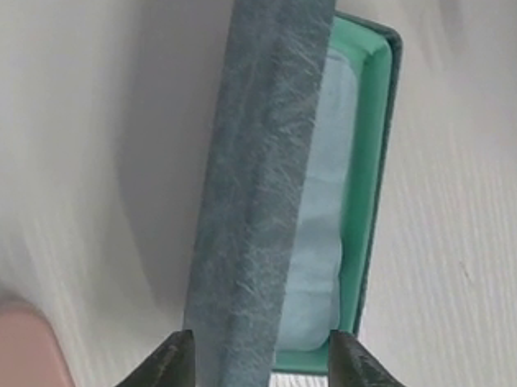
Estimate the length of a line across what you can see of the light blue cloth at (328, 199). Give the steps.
True size ≈ 13.7 cm
Edge pixels: (305, 349), (350, 64)
Size in the image = sqrt((350 - 305)^2 + (349 - 64)^2) = 289 px
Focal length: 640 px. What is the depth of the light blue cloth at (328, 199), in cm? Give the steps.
Distance from the camera = focal length * true size / size in the image = 640 * 13.7 / 289 = 30.3 cm
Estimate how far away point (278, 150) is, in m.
0.206
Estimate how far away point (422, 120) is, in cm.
31.9
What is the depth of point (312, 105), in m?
0.208
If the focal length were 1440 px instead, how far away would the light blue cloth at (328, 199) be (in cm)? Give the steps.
Distance from the camera = focal length * true size / size in the image = 1440 * 13.7 / 289 = 68.3 cm
